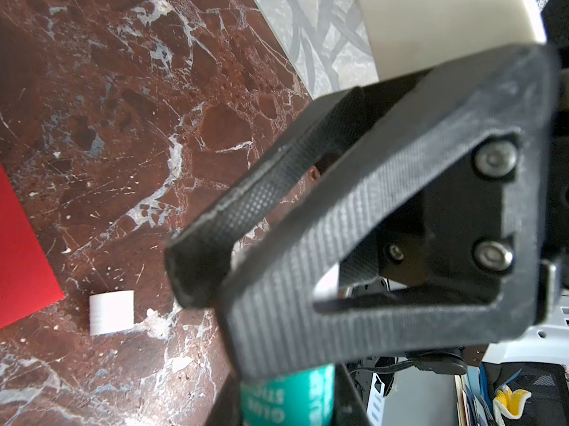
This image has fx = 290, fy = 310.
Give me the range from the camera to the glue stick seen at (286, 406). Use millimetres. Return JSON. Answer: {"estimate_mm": 56}
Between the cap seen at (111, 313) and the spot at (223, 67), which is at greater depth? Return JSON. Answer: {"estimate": "spot at (223, 67)"}
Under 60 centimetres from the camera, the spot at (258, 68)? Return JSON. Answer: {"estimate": true}
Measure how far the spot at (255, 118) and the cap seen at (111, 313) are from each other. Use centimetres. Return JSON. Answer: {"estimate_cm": 25.5}
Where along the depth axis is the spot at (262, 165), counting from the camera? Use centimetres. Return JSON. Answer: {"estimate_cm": 7.8}
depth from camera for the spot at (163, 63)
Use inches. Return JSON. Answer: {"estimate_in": 11.0}
